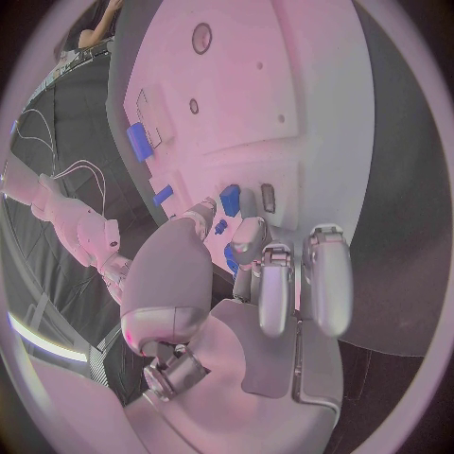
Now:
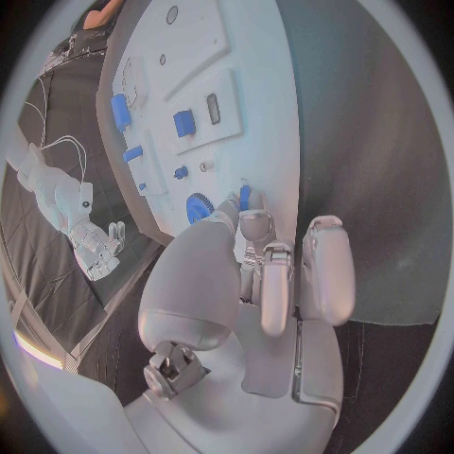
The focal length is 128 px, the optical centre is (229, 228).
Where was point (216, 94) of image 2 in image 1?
[274, 184]
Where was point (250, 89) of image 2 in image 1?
[314, 191]
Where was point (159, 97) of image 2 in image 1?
[192, 147]
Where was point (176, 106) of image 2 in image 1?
[217, 168]
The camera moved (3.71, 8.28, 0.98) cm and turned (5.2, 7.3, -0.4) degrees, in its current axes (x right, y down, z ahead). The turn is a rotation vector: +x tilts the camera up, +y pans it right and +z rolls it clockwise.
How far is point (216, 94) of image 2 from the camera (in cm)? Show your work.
Match in image 1: (274, 184)
Lens distortion: too large to triangulate
Estimated depth ~ 9.7 cm
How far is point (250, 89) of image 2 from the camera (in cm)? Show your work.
Match in image 1: (314, 191)
Lens distortion: too large to triangulate
Estimated depth ~ 8.7 cm
